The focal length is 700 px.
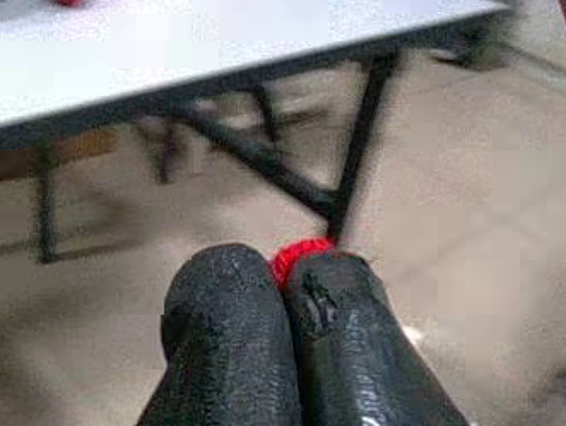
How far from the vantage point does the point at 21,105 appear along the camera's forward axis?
0.31 metres

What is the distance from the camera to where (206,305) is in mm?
76

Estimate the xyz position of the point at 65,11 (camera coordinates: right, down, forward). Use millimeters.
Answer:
(-130, -120, 410)

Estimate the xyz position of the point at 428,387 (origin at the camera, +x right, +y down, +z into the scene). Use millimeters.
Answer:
(14, 17, 68)

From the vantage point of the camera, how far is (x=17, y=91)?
319 mm

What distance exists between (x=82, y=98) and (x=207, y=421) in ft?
0.95

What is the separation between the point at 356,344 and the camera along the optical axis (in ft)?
0.23

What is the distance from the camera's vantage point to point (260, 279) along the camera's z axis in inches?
3.21

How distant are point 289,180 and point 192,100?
1.313 feet

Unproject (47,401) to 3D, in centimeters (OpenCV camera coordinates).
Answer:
(-34.6, 27.6, 99.2)

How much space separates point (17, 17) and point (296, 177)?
16.67 inches

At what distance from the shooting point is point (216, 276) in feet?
0.27

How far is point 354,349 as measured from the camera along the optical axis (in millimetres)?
70

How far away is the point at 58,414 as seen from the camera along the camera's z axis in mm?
977

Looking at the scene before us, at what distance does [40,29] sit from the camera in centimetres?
38.0
